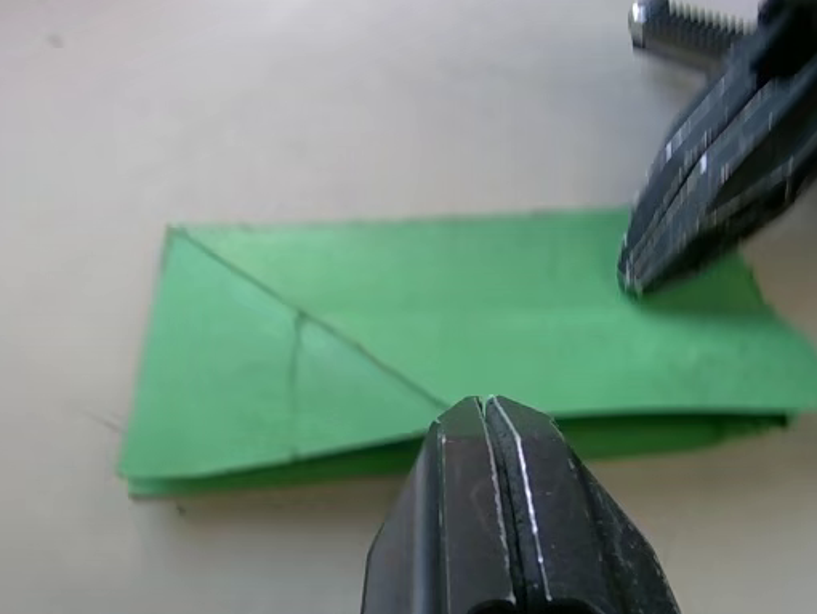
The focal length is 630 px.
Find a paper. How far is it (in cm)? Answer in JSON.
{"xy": [309, 348], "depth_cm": 12.1}
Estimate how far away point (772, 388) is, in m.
0.119
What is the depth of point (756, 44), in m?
0.141
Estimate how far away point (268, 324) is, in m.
0.125
